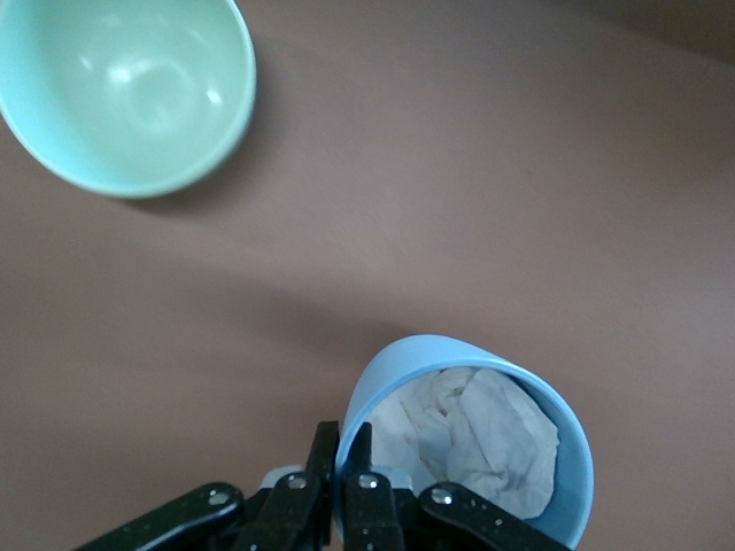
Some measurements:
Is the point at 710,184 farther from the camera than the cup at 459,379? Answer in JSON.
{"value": true}
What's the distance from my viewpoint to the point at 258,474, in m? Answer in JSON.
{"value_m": 0.307}
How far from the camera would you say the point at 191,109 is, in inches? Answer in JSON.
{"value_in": 10.8}
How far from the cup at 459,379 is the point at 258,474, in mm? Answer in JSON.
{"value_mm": 200}
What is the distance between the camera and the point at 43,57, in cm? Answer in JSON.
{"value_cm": 24.8}
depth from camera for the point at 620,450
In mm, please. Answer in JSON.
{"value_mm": 318}
